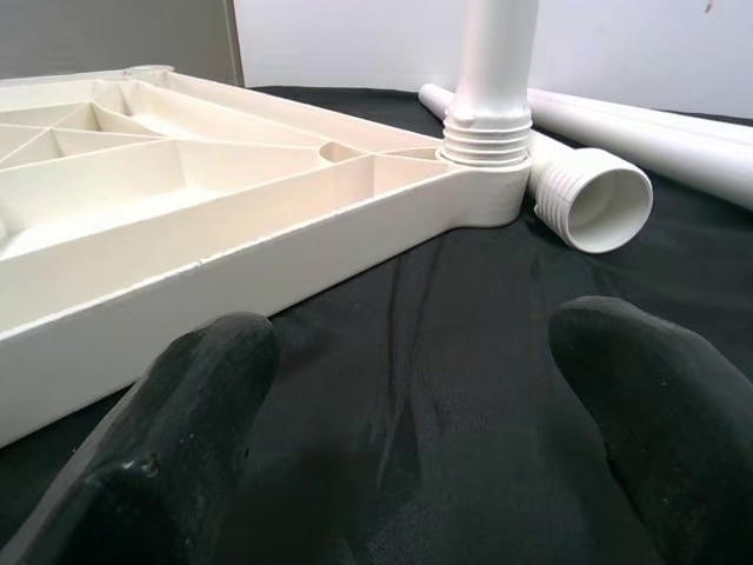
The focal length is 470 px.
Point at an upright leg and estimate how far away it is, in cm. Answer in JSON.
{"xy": [494, 60], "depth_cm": 22.0}
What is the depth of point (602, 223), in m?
0.231
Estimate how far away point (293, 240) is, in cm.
16.7
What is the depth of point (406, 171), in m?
0.250
